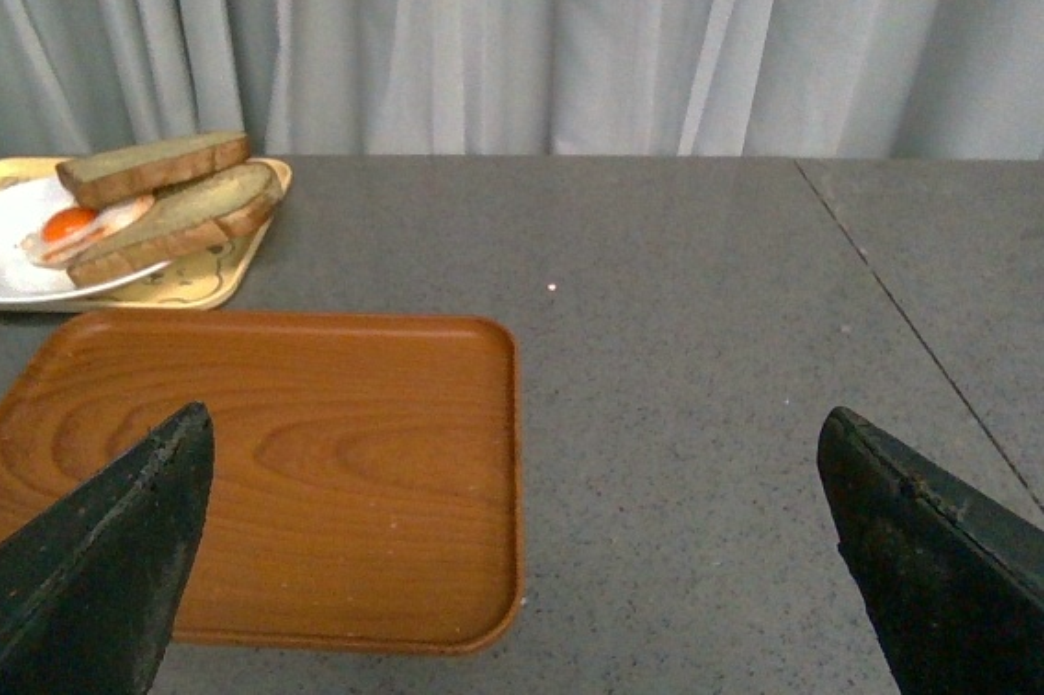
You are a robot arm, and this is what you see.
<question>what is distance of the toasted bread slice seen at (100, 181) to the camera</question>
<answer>527 mm</answer>
